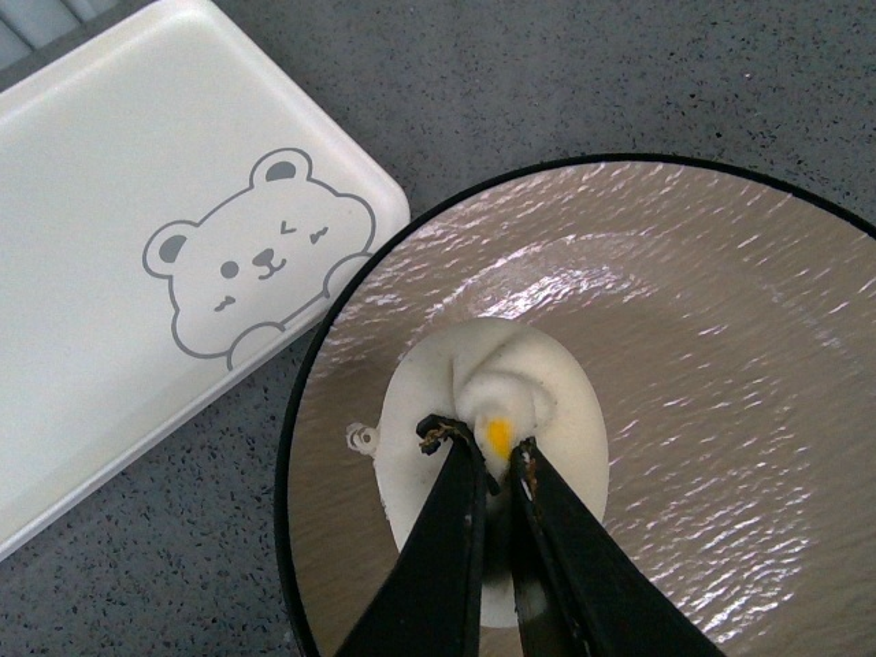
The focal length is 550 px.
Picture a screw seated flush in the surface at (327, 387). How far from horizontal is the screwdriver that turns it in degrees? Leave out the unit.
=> 58
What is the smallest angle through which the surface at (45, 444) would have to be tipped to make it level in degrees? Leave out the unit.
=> 1
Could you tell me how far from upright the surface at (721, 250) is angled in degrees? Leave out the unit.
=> 55
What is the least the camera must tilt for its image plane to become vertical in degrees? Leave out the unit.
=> 64
